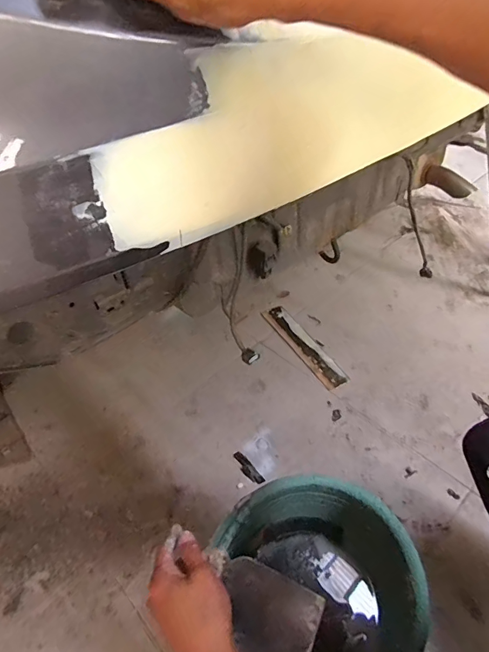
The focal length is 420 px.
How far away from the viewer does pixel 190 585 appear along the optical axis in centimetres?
39.2

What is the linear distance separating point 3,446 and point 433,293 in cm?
114.1

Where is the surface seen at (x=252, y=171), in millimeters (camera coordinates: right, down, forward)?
(8, -142, 386)

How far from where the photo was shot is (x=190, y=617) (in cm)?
37.0

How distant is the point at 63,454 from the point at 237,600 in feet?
2.133

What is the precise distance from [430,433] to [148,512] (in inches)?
24.16

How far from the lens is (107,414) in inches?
38.98

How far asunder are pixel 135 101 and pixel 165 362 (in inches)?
33.48

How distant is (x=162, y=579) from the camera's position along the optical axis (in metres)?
0.398

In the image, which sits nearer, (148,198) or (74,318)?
(148,198)

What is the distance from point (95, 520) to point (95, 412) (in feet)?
0.831

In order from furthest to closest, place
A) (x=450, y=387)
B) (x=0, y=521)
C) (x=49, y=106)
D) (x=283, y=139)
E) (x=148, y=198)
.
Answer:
(x=450, y=387) → (x=0, y=521) → (x=283, y=139) → (x=148, y=198) → (x=49, y=106)

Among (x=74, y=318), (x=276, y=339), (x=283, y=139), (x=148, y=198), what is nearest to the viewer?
(x=148, y=198)

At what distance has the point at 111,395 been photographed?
102.7 cm

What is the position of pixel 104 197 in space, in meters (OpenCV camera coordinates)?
(-0.106, -0.098, 0.319)

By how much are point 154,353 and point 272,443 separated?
403 millimetres

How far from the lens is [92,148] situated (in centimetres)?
29.6

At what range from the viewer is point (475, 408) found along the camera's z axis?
3.103 ft

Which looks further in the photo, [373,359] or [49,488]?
[373,359]

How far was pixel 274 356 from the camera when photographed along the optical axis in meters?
1.098

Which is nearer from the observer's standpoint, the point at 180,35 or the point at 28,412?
the point at 180,35

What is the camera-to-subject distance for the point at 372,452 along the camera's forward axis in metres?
0.894

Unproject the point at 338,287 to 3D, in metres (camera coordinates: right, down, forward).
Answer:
(0.288, -0.116, 1.286)
